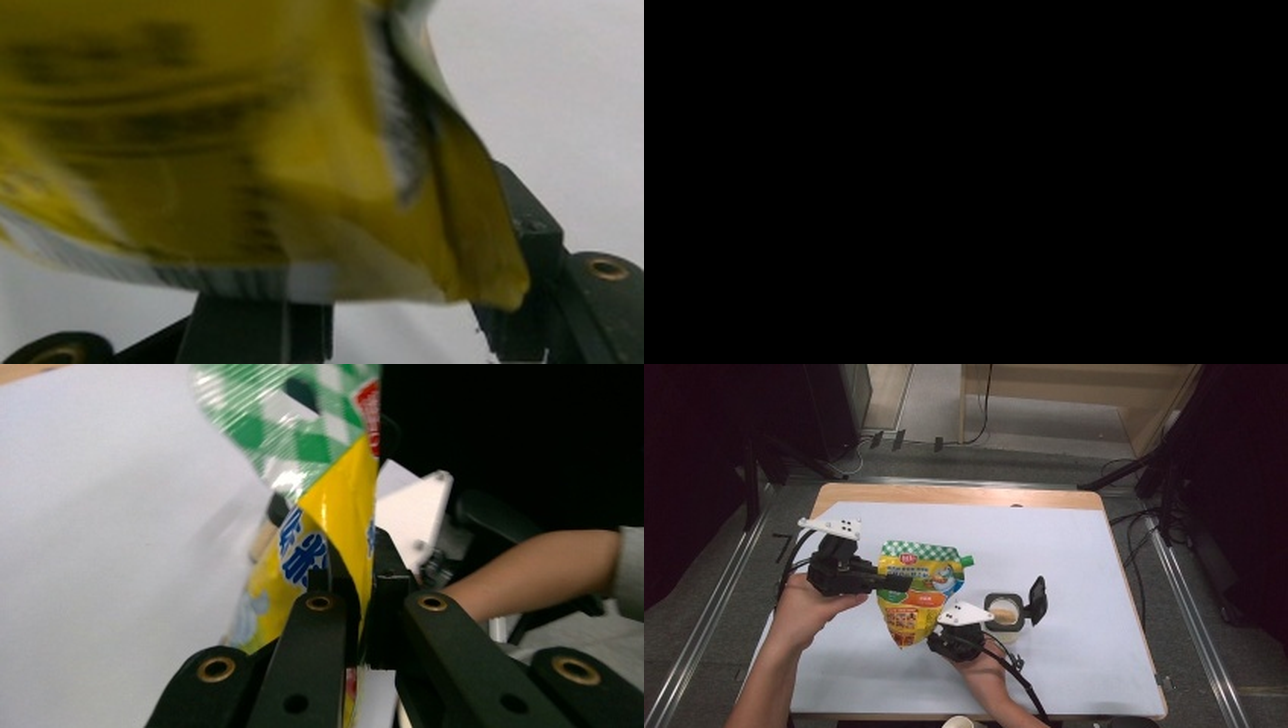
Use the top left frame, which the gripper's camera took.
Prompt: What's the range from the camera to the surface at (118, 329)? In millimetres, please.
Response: 143

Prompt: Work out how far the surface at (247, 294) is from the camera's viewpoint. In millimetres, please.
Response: 70

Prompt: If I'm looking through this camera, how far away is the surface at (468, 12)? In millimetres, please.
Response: 229

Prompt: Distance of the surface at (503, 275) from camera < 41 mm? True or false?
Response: False.

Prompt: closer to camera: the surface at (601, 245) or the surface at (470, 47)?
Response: surface at (601, 245)

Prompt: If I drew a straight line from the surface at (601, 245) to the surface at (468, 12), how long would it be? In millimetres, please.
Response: 139

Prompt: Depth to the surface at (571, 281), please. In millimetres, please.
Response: 67

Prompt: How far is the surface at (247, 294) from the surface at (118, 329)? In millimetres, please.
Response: 91

